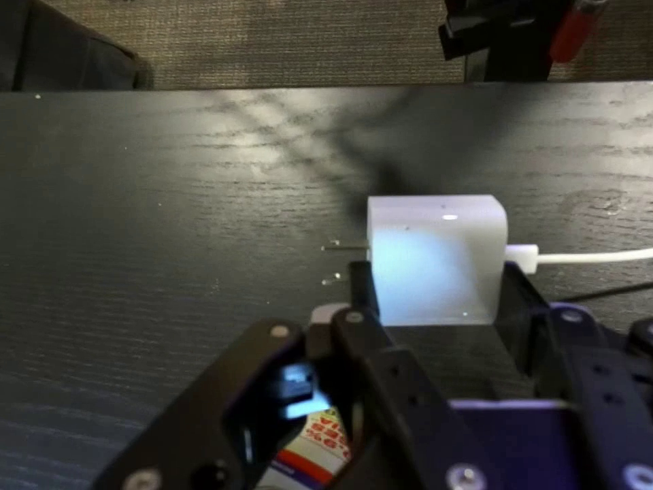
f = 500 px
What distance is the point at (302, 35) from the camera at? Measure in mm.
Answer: 1101 mm
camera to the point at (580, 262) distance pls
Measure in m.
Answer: 0.228 m
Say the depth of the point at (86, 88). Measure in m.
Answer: 1.072 m
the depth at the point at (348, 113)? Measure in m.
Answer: 0.269 m
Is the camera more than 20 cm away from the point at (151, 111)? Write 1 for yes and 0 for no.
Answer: 1
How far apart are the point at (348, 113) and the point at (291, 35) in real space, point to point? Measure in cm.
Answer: 93.1 cm
